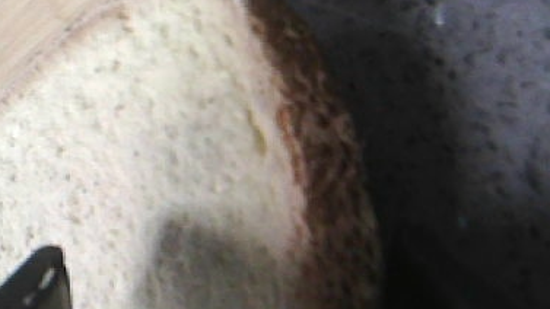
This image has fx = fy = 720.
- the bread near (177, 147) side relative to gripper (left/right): left
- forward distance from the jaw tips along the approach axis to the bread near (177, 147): 2.1 cm
